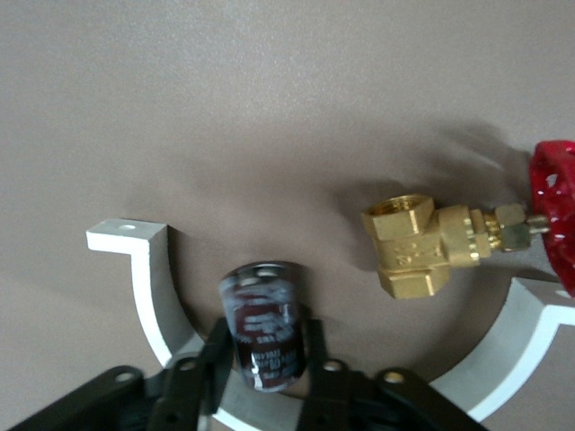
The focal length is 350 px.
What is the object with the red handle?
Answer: A valve
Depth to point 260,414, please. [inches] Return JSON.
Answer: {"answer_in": 6.2}
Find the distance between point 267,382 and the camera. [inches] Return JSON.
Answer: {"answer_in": 5.4}
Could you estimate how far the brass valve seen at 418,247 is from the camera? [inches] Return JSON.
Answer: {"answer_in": 4.9}
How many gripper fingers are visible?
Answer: There are two black gripper fingers visible.
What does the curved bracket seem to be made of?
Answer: It seems to be made of silvery-white metal, perhaps aluminum.
